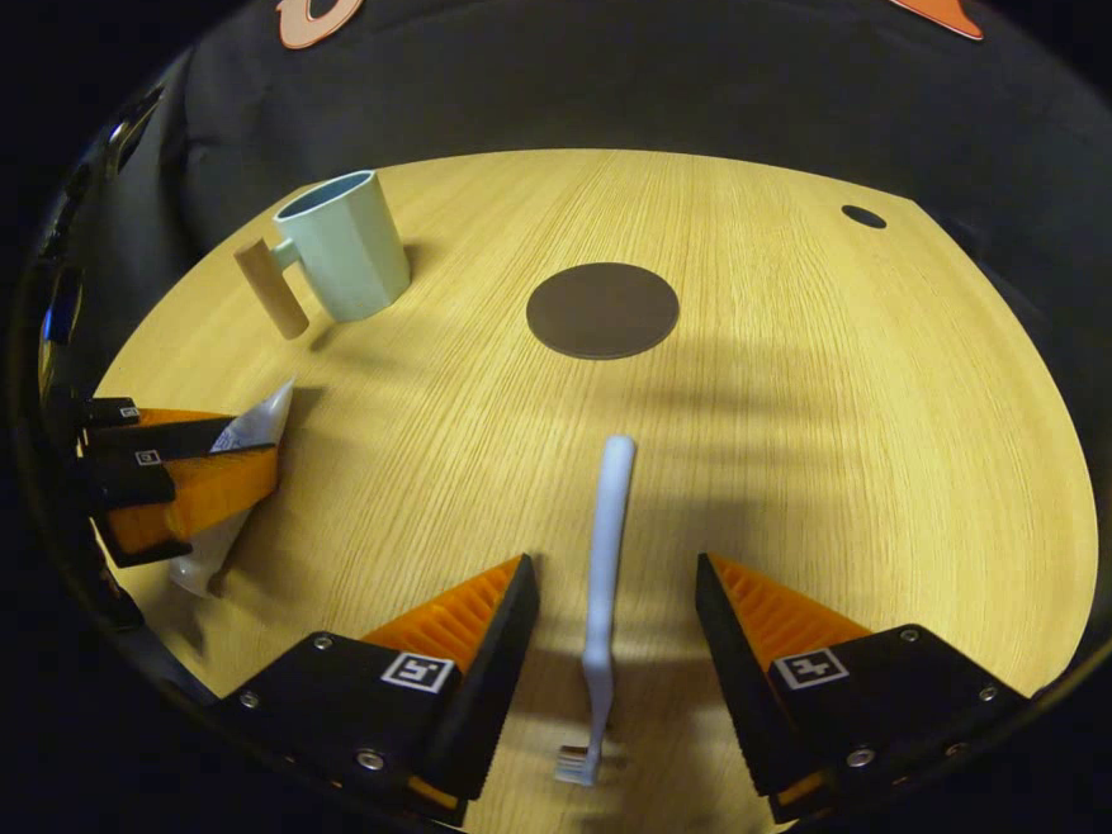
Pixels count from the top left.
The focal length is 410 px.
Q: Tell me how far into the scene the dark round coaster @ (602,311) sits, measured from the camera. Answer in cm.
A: approximately 23.5 cm
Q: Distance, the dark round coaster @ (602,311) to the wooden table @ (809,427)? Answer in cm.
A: approximately 13.6 cm
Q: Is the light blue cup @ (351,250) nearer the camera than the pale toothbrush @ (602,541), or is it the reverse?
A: the pale toothbrush
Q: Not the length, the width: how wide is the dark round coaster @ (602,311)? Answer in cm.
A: approximately 9.0 cm
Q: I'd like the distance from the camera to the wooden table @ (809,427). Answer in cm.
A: approximately 18.1 cm
